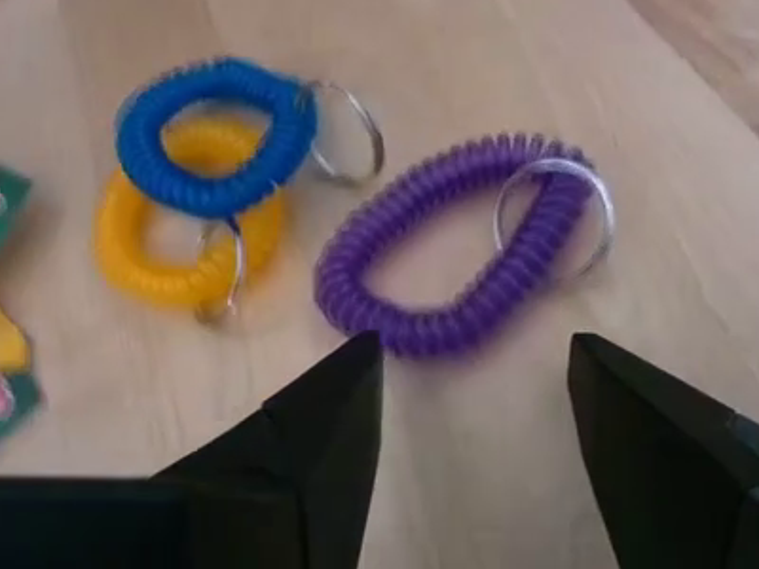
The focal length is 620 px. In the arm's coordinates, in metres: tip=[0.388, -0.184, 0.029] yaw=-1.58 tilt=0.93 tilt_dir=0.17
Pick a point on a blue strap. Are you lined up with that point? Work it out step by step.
Blue strap: pixel (226, 82)
Where the gripper would land, going straight down: (477, 369)
Error right in the picture ≈ -0.053 m
Error up in the picture ≈ 0.069 m
Picture right, in the arm's axes = (cos(yaw), sin(yaw)) = (cos(-1.58), sin(-1.58)) = (-0.009, -1.000)
Picture up, in the arm's axes = (-sin(yaw), cos(yaw)) = (1.000, -0.009)
Move = error right × picture right + error up × picture up = -0.053 × (-0.009, -1.000) + 0.069 × (1.000, -0.009) = (0.069, 0.052) m
New position = tip + move = (0.388, -0.184) + (0.069, 0.052) = (0.457, -0.132) m
Distance to move = √(0.069² + 0.052²) = 0.086 m
Lined up (within 0.02 m)? 0.086 ≥ 0.02, so no
